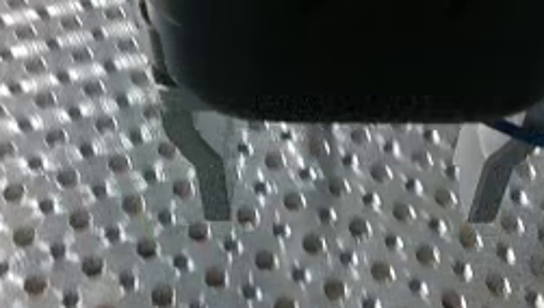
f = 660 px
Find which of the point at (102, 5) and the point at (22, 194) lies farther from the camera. The point at (102, 5) is deeper.
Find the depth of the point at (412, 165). The depth is 278 mm.
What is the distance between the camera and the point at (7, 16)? It's 311 mm away.
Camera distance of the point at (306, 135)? The depth is 284 mm.
